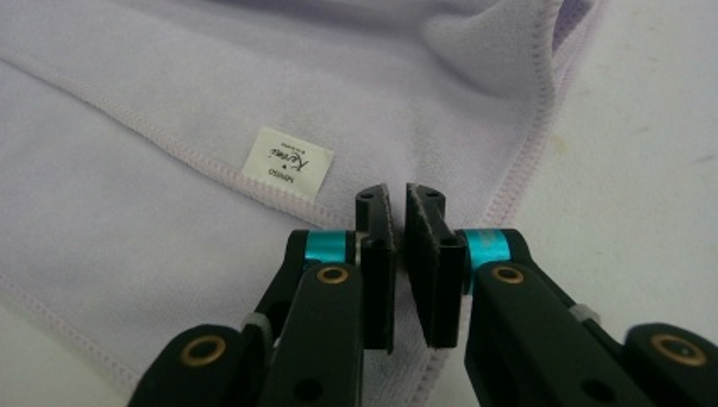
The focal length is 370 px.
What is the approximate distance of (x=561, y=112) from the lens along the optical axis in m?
0.151

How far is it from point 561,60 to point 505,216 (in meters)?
0.101

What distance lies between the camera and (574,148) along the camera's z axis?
142 millimetres

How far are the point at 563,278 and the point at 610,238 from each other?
0.024m

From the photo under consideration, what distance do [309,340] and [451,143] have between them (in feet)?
0.316

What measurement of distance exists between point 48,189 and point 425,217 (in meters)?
0.139

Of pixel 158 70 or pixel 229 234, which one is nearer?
pixel 229 234

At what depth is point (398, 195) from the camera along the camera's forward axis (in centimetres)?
11.5

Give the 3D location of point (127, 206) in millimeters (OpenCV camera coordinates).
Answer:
(-82, 1, 131)

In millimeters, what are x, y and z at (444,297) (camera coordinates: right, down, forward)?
(18, 19, 76)

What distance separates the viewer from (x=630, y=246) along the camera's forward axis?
12.1 cm

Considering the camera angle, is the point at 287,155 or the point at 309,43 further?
the point at 309,43

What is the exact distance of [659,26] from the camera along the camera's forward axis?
0.594 feet

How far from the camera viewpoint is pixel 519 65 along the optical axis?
0.121 m

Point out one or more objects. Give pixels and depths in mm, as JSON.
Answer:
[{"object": "white label", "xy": [287, 163], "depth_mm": 128}, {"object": "towel", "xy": [170, 92], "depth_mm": 159}]

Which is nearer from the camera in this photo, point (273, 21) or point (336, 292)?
point (336, 292)

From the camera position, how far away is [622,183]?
5.26 inches

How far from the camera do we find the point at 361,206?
96 millimetres
